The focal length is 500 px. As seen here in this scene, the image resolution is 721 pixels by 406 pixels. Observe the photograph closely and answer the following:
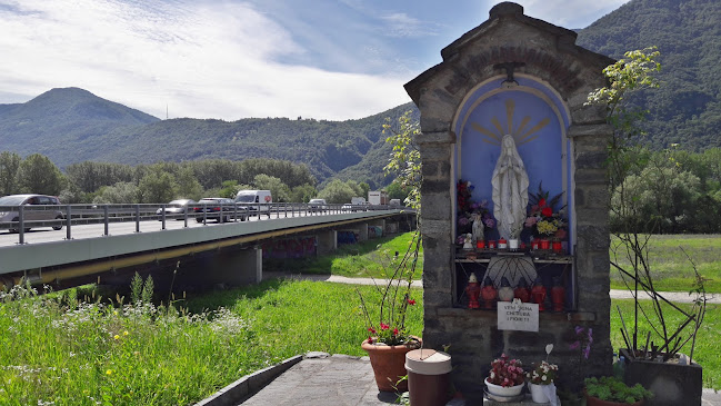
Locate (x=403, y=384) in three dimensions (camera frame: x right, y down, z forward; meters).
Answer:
(0.58, 2.44, 6.74)

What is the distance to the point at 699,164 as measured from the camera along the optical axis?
241 feet

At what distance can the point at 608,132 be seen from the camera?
256 inches

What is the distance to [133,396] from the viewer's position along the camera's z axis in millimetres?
5445

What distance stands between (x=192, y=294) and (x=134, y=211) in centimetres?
890

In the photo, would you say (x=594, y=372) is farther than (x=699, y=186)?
No

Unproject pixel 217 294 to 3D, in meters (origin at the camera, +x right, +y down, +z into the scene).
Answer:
(-6.50, 4.13, 22.70)

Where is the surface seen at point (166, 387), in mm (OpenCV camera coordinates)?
(-2188, 2075, 5633)

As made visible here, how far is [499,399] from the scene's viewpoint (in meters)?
5.45

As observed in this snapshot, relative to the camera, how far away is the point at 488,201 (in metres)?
7.66

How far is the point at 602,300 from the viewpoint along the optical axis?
6.54 metres

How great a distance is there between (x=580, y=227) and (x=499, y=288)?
1.35 m

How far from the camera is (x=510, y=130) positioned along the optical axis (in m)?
7.56

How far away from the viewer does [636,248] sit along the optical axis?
6.56 m

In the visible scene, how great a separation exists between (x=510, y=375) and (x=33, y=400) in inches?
199

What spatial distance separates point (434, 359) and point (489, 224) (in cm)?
233

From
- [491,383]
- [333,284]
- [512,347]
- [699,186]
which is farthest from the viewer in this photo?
[699,186]

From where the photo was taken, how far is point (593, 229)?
261 inches

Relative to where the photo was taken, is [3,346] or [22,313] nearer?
[3,346]

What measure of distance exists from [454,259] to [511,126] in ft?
7.23

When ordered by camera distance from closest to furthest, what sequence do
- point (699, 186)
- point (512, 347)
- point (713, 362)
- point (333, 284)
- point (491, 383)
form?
1. point (491, 383)
2. point (512, 347)
3. point (713, 362)
4. point (333, 284)
5. point (699, 186)

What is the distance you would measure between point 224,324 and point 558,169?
5951 millimetres
